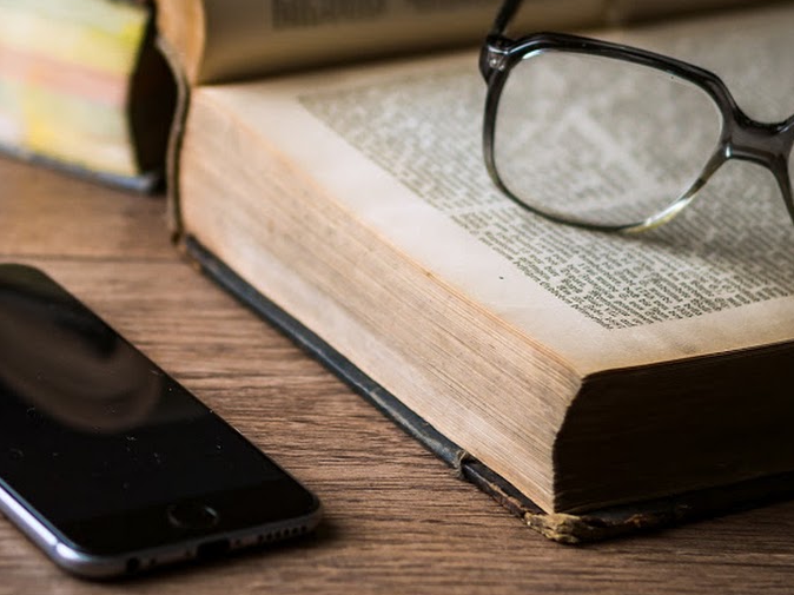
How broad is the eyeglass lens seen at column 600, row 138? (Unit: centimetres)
roughly 4.9 centimeters
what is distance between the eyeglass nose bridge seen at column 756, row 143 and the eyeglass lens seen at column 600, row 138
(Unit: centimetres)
roughly 4.5 centimeters
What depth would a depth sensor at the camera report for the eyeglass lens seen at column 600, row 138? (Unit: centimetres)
roughly 57.9 centimeters
